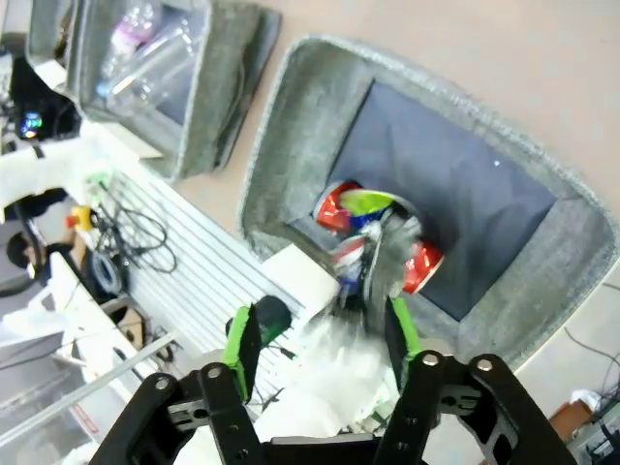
What's the distance from my viewpoint to point (358, 150)? 34.3 centimetres
Work out how far point (430, 214) is from the camera's viewpoint. 32.7 centimetres
Tell me the distance from the viewpoint to point (533, 416). 7.3 centimetres
Can you tell how far point (392, 177) is from the camera? 33.5 centimetres
